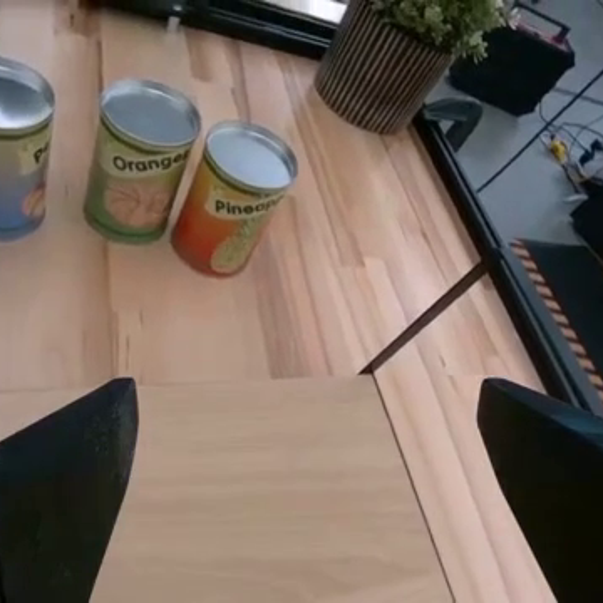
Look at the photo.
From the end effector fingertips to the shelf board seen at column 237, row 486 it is 0.20 m.
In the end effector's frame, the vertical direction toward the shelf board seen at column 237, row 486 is down.
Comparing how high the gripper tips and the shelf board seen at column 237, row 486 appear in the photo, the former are higher.
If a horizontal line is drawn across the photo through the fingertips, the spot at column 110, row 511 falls below it.
